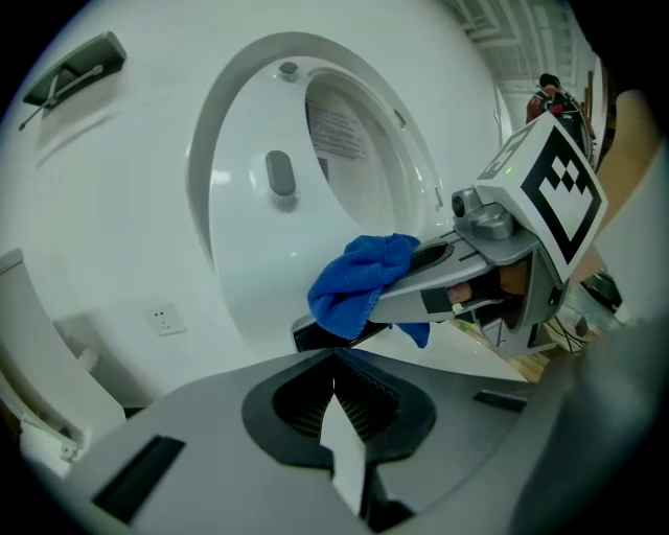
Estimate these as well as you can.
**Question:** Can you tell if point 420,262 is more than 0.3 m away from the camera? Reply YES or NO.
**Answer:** NO

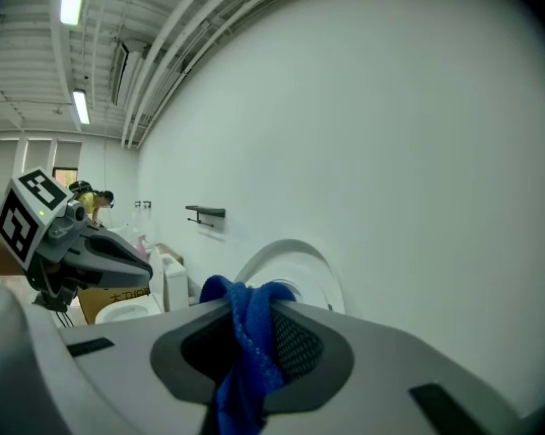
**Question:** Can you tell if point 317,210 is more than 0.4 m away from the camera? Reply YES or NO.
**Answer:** YES

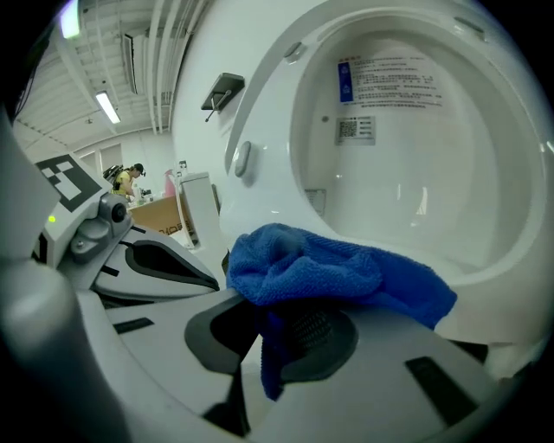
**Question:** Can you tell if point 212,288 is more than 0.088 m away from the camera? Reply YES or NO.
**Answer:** YES

